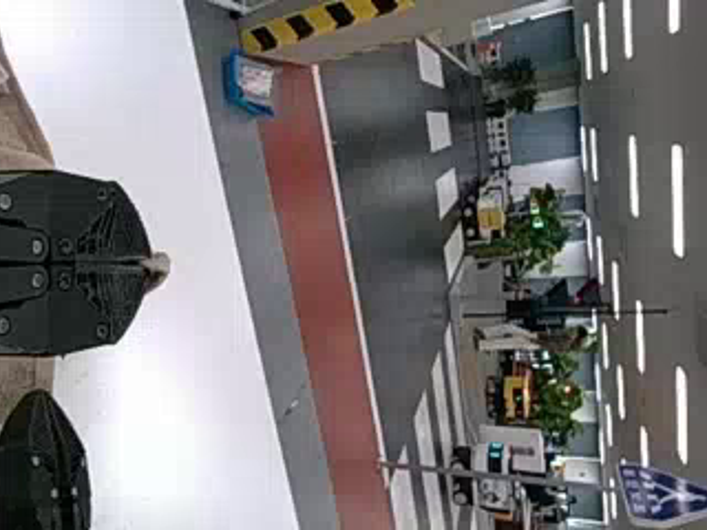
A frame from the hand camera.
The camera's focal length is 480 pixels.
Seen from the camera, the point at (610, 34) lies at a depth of 8.68 m.
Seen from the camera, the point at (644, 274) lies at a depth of 7.69 m.
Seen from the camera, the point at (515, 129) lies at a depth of 14.10 m.
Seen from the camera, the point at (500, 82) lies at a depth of 13.86 m.
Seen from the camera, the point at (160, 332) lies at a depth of 0.50 m.
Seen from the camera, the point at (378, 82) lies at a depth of 4.43 m.
